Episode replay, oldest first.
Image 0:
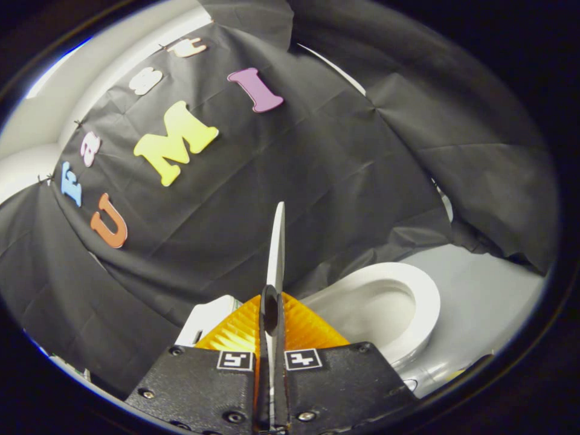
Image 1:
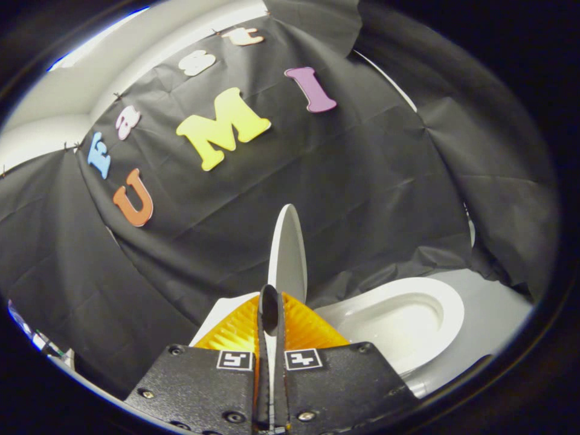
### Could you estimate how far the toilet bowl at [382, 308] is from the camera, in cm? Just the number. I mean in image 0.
45

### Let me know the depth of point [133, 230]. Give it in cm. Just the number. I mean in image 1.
97

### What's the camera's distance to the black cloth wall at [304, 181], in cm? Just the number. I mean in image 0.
96

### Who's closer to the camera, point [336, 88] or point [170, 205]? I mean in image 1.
point [336, 88]

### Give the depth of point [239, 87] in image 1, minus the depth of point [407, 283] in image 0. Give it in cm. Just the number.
37

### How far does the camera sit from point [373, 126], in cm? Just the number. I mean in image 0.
81

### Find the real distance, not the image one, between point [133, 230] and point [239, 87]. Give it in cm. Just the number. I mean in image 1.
118

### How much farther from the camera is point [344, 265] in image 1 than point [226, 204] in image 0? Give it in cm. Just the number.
16

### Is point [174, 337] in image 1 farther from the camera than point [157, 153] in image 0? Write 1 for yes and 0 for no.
1

